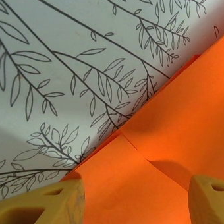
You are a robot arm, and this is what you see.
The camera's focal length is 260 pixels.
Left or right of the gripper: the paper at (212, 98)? right
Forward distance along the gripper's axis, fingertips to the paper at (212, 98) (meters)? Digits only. 0.037
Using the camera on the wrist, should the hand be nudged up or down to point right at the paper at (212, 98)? up
